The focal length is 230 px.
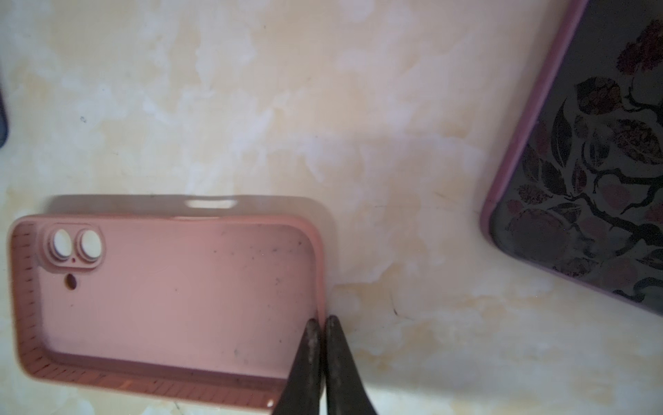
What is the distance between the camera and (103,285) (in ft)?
0.366

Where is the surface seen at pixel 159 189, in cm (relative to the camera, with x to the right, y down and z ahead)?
(-7.4, -0.3, 10.6)

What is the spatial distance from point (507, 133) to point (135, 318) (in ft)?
0.567

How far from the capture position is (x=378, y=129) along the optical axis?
88 millimetres

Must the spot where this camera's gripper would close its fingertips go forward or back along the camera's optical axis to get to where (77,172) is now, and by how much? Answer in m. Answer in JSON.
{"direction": "forward", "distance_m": 0.019}

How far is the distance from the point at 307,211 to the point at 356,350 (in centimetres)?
5.7

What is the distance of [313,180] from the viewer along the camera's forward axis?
9.3cm

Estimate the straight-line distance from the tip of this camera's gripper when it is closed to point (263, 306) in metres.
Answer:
0.025

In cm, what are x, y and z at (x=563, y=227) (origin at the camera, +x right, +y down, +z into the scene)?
(7.8, 0.9, 7.5)

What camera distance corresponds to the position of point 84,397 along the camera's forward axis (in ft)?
0.403

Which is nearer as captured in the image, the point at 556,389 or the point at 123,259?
the point at 556,389

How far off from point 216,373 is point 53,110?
143 mm

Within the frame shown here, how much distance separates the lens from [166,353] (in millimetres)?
109

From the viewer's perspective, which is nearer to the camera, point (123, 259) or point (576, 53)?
point (576, 53)

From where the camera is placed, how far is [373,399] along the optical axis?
95mm

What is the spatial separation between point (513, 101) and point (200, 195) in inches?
4.95

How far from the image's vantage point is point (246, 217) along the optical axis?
97 millimetres

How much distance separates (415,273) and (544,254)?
0.133 ft

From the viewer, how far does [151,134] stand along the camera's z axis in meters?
0.105

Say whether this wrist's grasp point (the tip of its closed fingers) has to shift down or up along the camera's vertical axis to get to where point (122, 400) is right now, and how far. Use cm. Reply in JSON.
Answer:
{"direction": "down", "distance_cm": 4.7}

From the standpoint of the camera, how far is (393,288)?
0.091 metres

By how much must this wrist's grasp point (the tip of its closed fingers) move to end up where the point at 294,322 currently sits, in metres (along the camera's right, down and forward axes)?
(-0.010, -0.002, 0.003)

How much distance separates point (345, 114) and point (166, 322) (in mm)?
118

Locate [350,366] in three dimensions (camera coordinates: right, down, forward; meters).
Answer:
(0.008, 0.046, 0.067)
